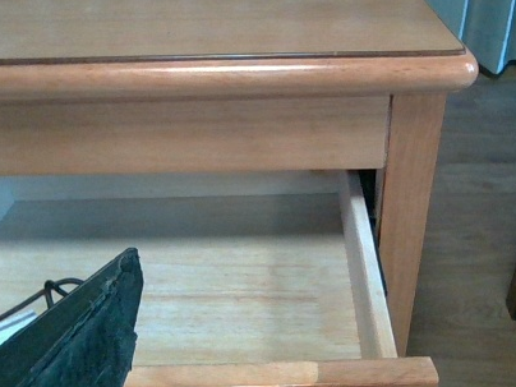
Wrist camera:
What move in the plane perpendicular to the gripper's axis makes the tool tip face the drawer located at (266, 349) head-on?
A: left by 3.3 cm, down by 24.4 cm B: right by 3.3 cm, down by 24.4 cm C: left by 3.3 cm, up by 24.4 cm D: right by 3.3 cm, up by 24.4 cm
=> A
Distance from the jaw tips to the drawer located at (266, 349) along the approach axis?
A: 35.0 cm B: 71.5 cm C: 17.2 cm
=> C
